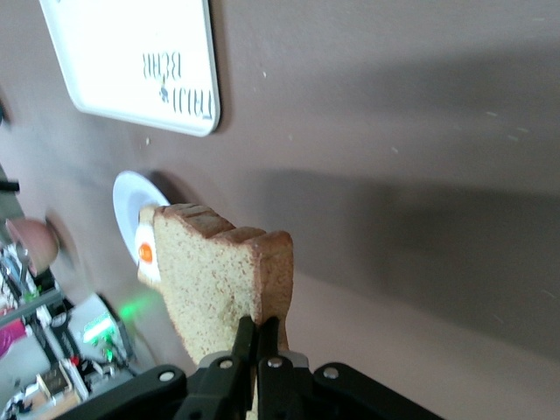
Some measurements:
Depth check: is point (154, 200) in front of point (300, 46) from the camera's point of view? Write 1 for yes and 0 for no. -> 0
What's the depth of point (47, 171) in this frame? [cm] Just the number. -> 89.0
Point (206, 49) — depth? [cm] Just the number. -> 33.3
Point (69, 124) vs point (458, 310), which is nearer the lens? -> point (458, 310)
